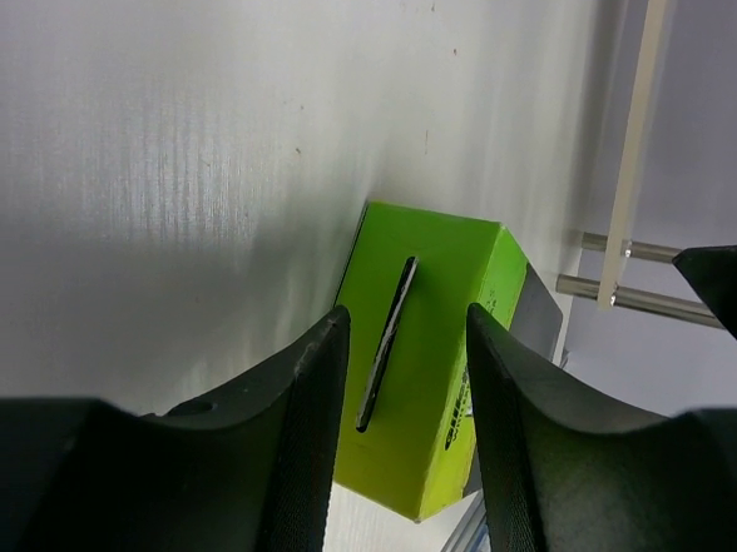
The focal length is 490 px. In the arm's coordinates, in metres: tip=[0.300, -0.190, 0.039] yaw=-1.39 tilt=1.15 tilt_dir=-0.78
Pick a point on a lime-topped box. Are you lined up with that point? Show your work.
Lime-topped box: at (410, 463)
Going straight down, the gripper lands at: (311, 292)
Error right in the image ≈ -0.011 m, after correcting for the viewing angle (in raw pixels, the point is right of the landing spot)
Error up in the image ≈ -0.044 m
Image right, in the arm's axes = (cos(yaw), sin(yaw)) = (cos(-1.39), sin(-1.39)) = (0.180, -0.984)
Image up, in the arm's axes = (-sin(yaw), cos(yaw)) = (0.984, 0.180)
Move = error right × image right + error up × image up = -0.011 × (0.180, -0.984) + (-0.044) × (0.984, 0.180) = (-0.045, 0.003) m
Target = tip + move = (0.300, -0.190) + (-0.045, 0.003) = (0.255, -0.187) m
Distance to move = √((-0.045)² + 0.003²) = 0.045 m
Lined up (within 0.02 m)? 0.045 ≥ 0.02, so no
